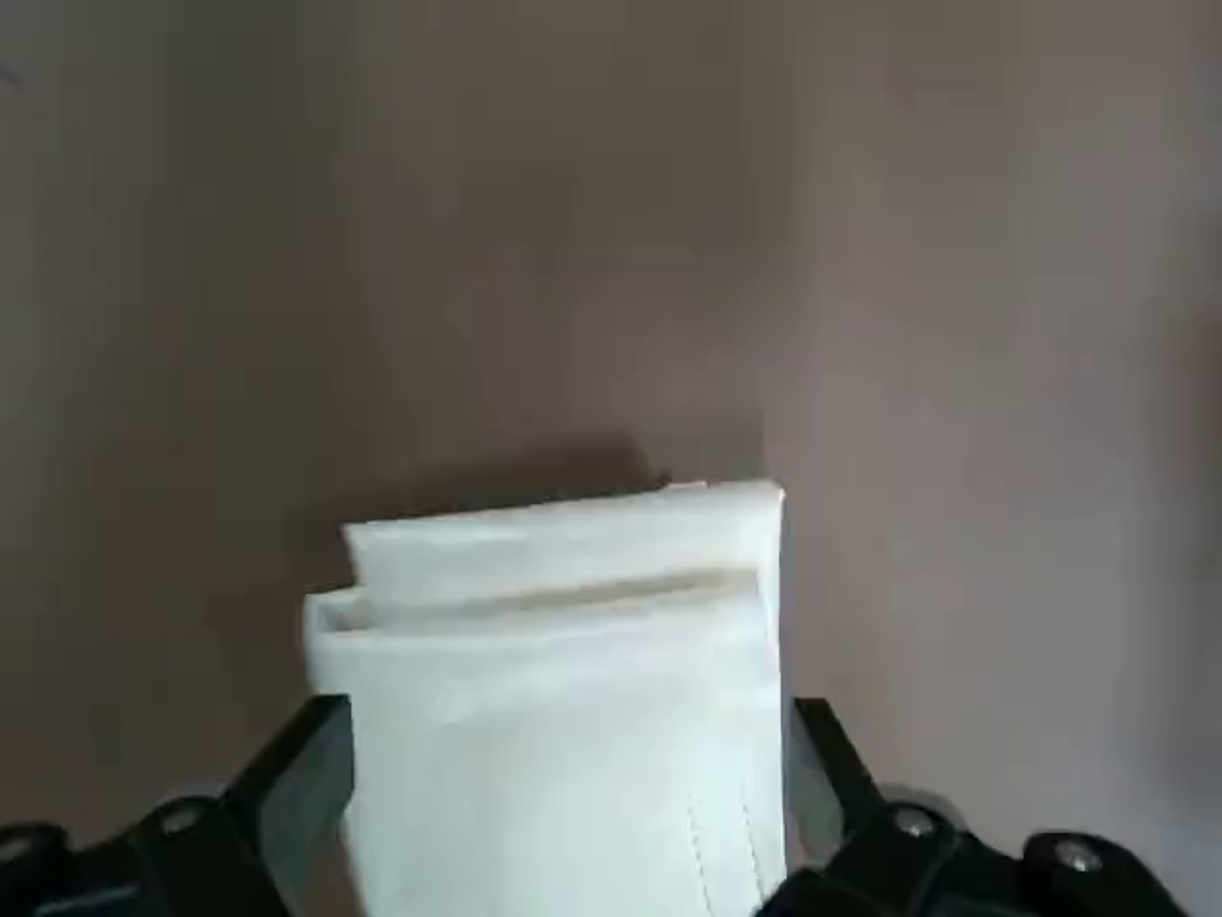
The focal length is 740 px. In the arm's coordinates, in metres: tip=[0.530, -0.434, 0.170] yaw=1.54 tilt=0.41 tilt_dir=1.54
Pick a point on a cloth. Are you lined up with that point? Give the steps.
Cloth: pixel (556, 658)
Where the gripper would land: (456, 562)
Error right in the picture ≈ 0.034 m
Error up in the picture ≈ -0.037 m
Picture right, in the arm's axes = (cos(yaw), sin(yaw)) = (cos(1.54), sin(1.54)) = (0.031, 1.000)
Picture up, in the arm's axes = (-sin(yaw), cos(yaw)) = (-1.000, 0.031)
Move = error right * picture right + error up * picture up = 0.034 * (0.031, 1.000) + (-0.037) * (-1.000, 0.031) = (0.038, 0.033) m
Target = tip + move = (0.530, -0.434) + (0.038, 0.033) = (0.568, -0.401) m
Length of the move = sqrt(0.038^2 + 0.033^2) = 0.050 m
Lined up (within 0.02 m)? 0.050 >= 0.02, so no
